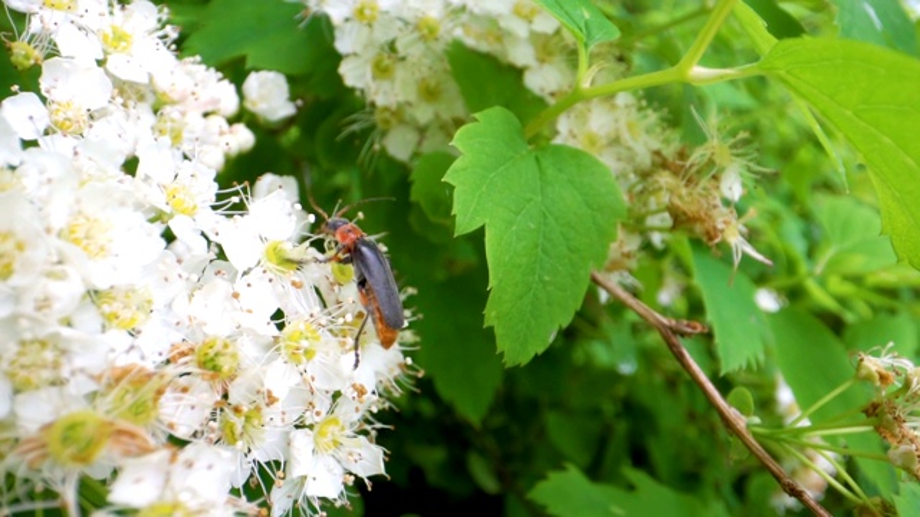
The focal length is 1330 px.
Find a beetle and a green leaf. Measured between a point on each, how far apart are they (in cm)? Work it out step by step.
Beetle: pixel (367, 277), depth ≈ 12.2 cm
Green leaf: pixel (531, 226), depth ≈ 12.8 cm
Gap in the image plane ≈ 1.6 cm
Depth gap = 12.8 − 12.2 = 0.6 cm
Distance = √(gap in the image plane² + depth gap²) = √(1.6² + 0.6²) = 1.7 cm
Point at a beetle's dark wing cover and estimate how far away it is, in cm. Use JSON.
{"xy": [378, 280], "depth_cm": 12.1}
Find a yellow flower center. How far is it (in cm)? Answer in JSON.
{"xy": [78, 438], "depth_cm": 9.7}
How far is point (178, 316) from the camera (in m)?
0.110
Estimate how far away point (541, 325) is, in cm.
12.7
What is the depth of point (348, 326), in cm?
12.2
